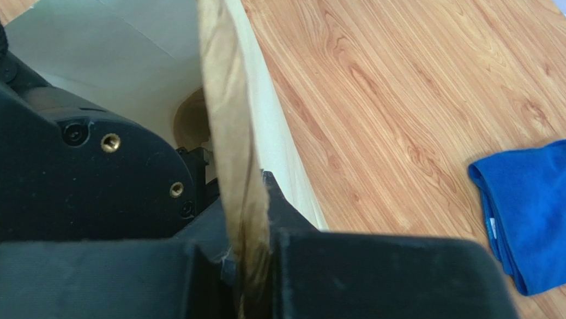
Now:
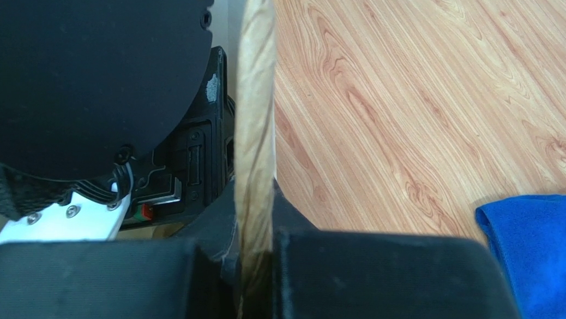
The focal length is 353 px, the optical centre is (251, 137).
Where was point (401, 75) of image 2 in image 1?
[396, 50]
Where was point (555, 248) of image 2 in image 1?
[536, 193]
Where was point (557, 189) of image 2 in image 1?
[532, 144]
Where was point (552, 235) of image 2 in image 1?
[533, 181]
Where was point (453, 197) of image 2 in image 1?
[449, 157]
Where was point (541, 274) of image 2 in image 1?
[526, 215]
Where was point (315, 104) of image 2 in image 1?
[323, 80]
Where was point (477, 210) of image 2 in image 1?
[470, 166]
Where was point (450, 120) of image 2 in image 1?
[441, 89]
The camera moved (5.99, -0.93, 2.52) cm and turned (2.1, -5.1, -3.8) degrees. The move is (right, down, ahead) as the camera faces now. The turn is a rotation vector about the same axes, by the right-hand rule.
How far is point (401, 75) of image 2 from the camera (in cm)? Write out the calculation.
In image 1: (396, 50)
Lens distortion: small
Without the rotation = (396, 50) rotated by (-2.1, 5.1, 3.8) degrees = (438, 71)
Shift in x = 438 - 401 = 37 px
Pixels from centre = 438 - 251 = 187 px
Depth = (focal length · move right - pixels from centre · move ahead) / shift = (353 · 5.99 - 187 · 2.52) / 37 = (2114.47 - 471.24) / 37 = 1643.23 / 37 = 44.4 cm
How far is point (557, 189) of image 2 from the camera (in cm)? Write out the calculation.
In image 1: (532, 144)
Lens distortion: small
Without the rotation = (532, 144) rotated by (-2.1, 5.1, 3.8) degrees = (587, 179)
Shift in x = 587 - 557 = 30 px
Pixels from centre = 587 - 251 = 336 px
Depth = (focal length · move right - pixels from centre · move ahead) / shift = (353 · 5.99 - 336 · 2.52) / 30 = (2114.47 - 846.72) / 30 = 1267.75 / 30 = 42.3 cm
